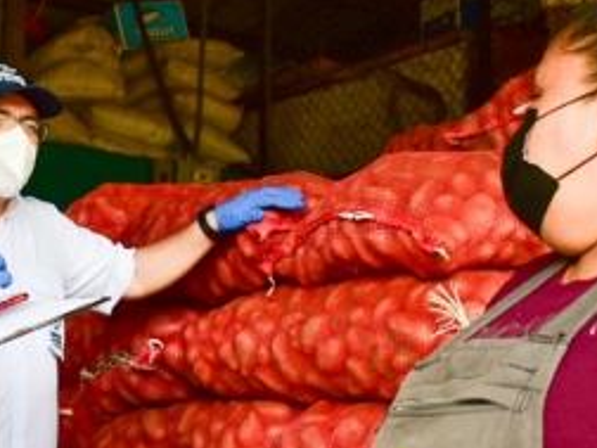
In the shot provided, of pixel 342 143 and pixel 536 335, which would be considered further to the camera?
pixel 342 143

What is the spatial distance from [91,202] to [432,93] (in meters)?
2.14

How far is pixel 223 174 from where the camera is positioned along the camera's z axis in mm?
6316

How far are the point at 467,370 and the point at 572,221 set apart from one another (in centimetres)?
20

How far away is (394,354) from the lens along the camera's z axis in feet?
6.84

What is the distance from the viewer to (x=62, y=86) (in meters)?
5.71

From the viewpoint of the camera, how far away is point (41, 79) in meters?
5.78

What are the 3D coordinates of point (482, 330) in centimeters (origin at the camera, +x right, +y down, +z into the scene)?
(20, 12, 130)

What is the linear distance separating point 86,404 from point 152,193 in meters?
0.56

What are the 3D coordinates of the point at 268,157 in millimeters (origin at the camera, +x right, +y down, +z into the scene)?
(-145, -320, 5692)

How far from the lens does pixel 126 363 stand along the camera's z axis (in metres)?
2.69

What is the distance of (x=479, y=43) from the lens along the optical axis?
4.76 m

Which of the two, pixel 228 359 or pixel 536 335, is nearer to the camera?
pixel 536 335

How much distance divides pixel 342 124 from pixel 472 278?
130 inches

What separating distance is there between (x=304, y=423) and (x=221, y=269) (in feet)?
1.47

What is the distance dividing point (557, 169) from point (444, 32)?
3.92m

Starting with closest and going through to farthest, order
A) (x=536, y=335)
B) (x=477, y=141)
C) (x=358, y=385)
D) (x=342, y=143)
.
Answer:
(x=536, y=335) → (x=358, y=385) → (x=477, y=141) → (x=342, y=143)

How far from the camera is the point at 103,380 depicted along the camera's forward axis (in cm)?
278

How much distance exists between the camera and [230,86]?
20.4 feet

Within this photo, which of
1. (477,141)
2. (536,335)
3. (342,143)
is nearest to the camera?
(536,335)

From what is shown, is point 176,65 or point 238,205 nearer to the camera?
point 238,205

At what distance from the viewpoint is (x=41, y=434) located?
2375mm

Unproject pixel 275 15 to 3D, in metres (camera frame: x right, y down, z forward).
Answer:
(-0.14, -1.28, 7.26)
